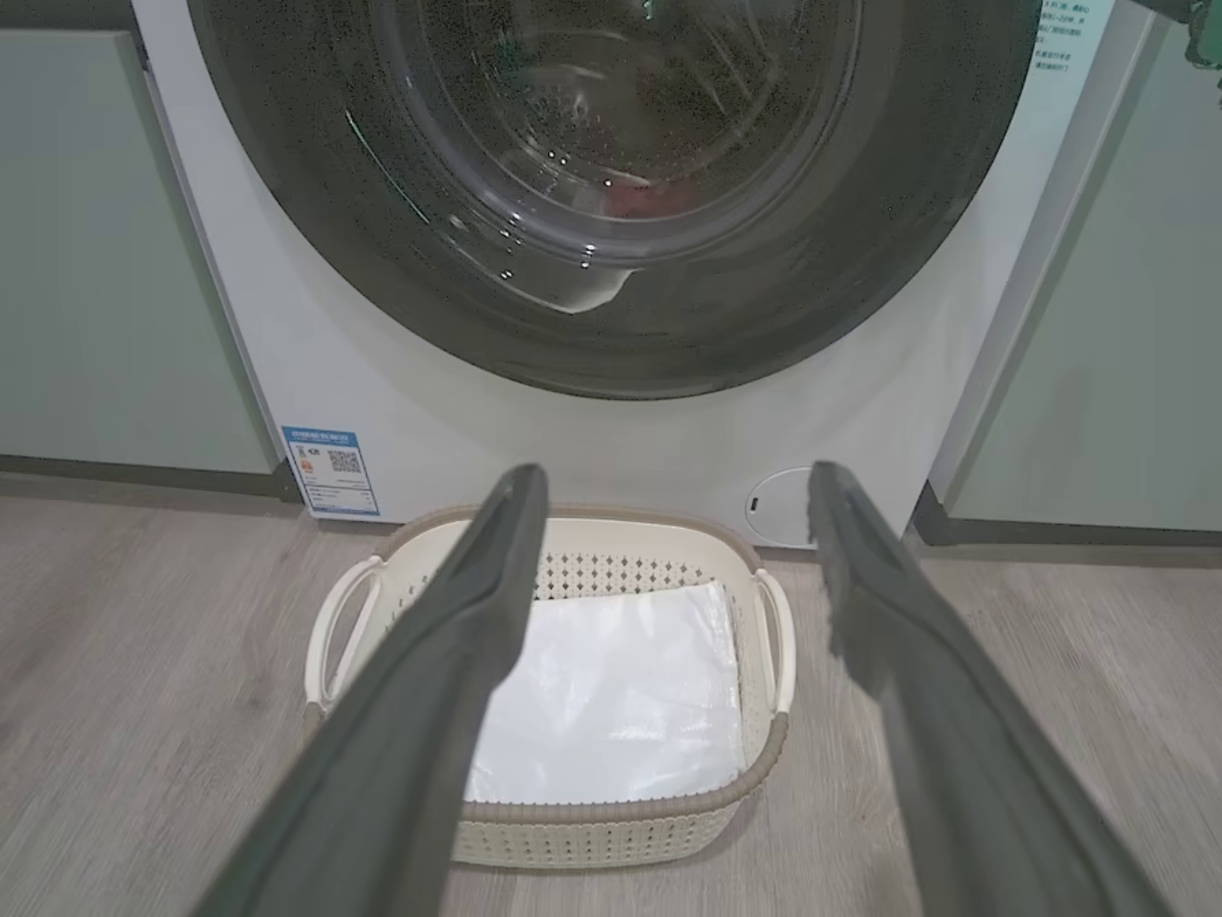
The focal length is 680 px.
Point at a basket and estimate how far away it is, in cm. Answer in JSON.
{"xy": [619, 551], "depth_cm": 57.7}
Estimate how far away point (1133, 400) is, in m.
0.593
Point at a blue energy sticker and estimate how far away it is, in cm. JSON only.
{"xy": [326, 462], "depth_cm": 64.1}
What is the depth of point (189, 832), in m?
0.476
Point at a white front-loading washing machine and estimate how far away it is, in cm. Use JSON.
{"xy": [613, 219], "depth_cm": 51.1}
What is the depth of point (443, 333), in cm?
51.1
